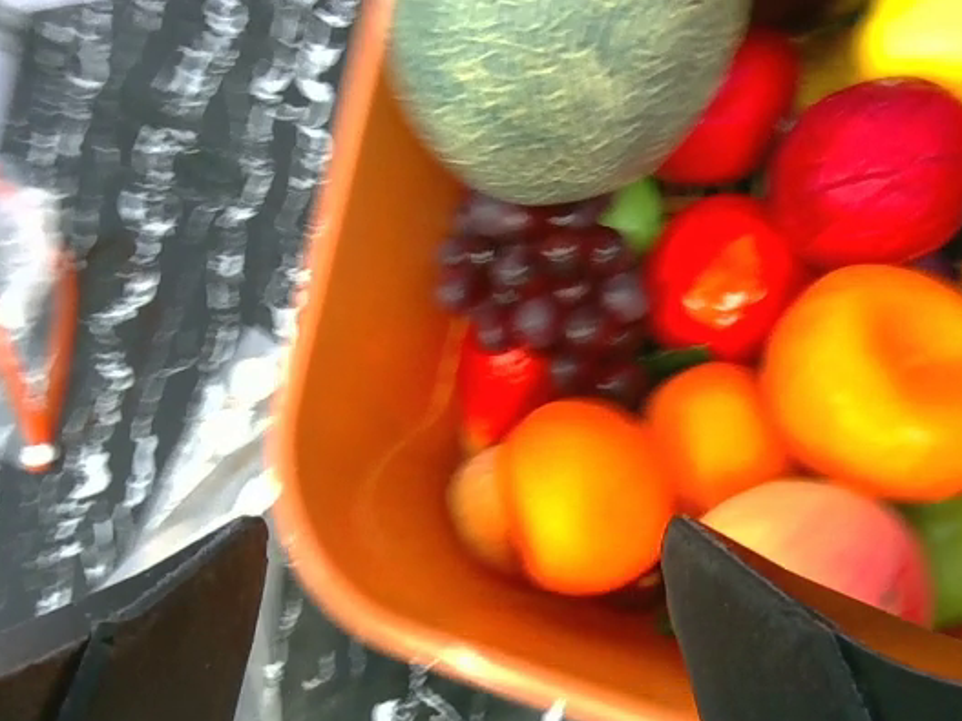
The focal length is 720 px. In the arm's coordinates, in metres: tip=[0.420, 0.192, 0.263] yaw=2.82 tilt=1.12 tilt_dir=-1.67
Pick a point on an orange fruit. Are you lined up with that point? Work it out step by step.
Orange fruit: pixel (586, 493)
Spot straight below the gripper: (601, 550)
Error right in the picture: about -0.003 m
Error up in the picture: about 0.020 m
Picture right, in the arm's axes = (cos(yaw), sin(yaw)) = (cos(2.82), sin(2.82)) = (-0.949, 0.316)
Picture up, in the arm's axes = (-sin(yaw), cos(yaw)) = (-0.316, -0.949)
Move = error right * picture right + error up * picture up = -0.003 * (-0.949, 0.316) + 0.020 * (-0.316, -0.949) = (-0.003, -0.020) m
Target = tip + move = (0.420, 0.192) + (-0.003, -0.020) = (0.417, 0.172) m
Distance to move = sqrt((-0.003)^2 + (-0.020)^2) = 0.02022 m
Lined up (within 0.02 m)? 0.02022 >= 0.02, so no
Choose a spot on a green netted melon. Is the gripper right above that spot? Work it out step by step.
Green netted melon: pixel (555, 97)
Spot straight below the gripper: (601, 550)
Error right in the picture: about 0.010 m, ignoring height (the point only appears left of the landing spot because of the viewpoint)
Error up in the picture: about 0.130 m
Picture right, in the arm's axes = (cos(yaw), sin(yaw)) = (cos(2.82), sin(2.82)) = (-0.949, 0.316)
Picture up, in the arm's axes = (-sin(yaw), cos(yaw)) = (-0.316, -0.949)
Move = error right * picture right + error up * picture up = 0.010 * (-0.949, 0.316) + 0.130 * (-0.316, -0.949) = (-0.051, -0.120) m
Target = tip + move = (0.420, 0.192) + (-0.051, -0.120) = (0.369, 0.072) m
Distance to move = sqrt((-0.051)^2 + (-0.120)^2) = 0.130 m
Lined up (within 0.02 m)? 0.130 >= 0.02, so no
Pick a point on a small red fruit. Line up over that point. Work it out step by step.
Small red fruit: pixel (721, 152)
Spot straight below the gripper: (601, 550)
Error right in the picture: about 0.048 m
Error up in the picture: about 0.168 m
Picture right, in the arm's axes = (cos(yaw), sin(yaw)) = (cos(2.82), sin(2.82)) = (-0.949, 0.316)
Picture up, in the arm's axes = (-sin(yaw), cos(yaw)) = (-0.316, -0.949)
Move = error right * picture right + error up * picture up = 0.048 * (-0.949, 0.316) + 0.168 * (-0.316, -0.949) = (-0.099, -0.144) m
Target = tip + move = (0.420, 0.192) + (-0.099, -0.144) = (0.321, 0.048) m
Distance to move = sqrt((-0.099)^2 + (-0.144)^2) = 0.175 m
Lined up to begin with (within 0.02 m)? 0.175 >= 0.02, so no
